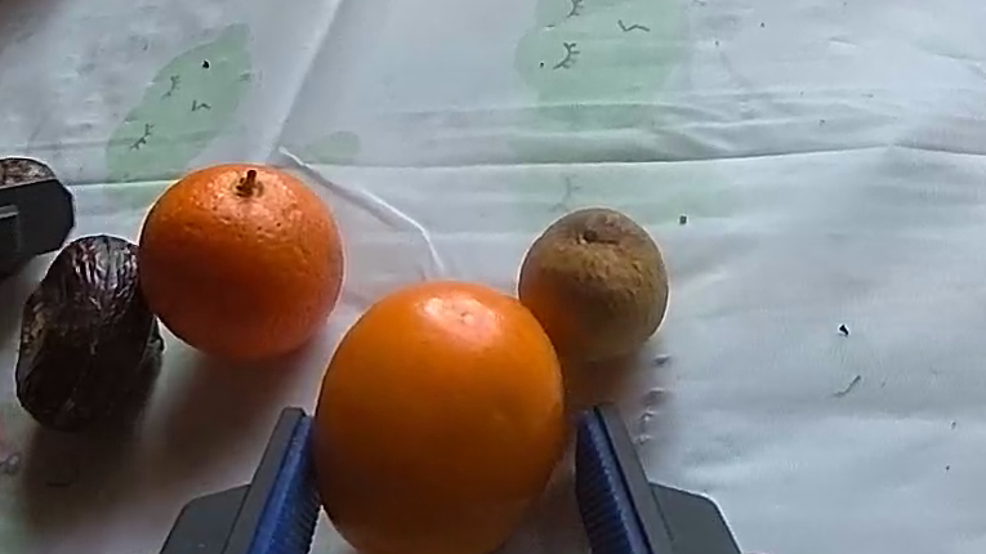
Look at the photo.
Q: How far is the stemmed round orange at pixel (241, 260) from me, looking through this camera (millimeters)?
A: 138 mm.
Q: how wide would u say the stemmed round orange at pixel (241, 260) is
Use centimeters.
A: 4.0 cm.
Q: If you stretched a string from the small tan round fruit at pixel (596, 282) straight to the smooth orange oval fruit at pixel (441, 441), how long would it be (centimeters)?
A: 3.7 cm.
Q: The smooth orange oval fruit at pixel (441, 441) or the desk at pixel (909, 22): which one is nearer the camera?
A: The smooth orange oval fruit.
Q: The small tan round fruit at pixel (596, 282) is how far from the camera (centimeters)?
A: 12.3 cm.
